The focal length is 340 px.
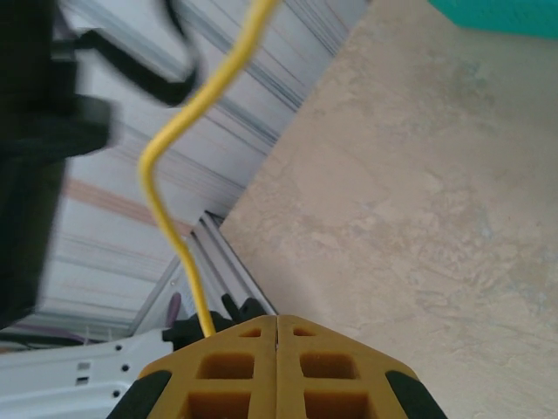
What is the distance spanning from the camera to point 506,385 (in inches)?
10.11

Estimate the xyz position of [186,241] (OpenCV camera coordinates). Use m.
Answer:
(-0.168, 0.063, 0.636)

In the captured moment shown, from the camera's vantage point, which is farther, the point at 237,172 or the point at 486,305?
the point at 237,172

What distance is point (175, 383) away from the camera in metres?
0.060

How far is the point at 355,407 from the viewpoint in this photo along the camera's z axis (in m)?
0.060

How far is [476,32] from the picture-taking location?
1.229 ft

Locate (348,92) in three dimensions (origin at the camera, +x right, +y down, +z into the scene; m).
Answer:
(0.100, -0.162, 0.481)

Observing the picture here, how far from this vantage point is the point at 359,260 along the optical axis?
0.378 meters

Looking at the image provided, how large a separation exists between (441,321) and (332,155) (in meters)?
0.242

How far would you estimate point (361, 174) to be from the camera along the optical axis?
16.38 inches

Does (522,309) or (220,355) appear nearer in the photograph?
(220,355)

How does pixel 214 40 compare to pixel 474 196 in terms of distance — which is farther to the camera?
pixel 214 40

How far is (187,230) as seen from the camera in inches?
24.84

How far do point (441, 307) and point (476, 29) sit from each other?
0.996 ft

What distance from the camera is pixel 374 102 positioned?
0.441 metres

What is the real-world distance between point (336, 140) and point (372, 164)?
7.6cm
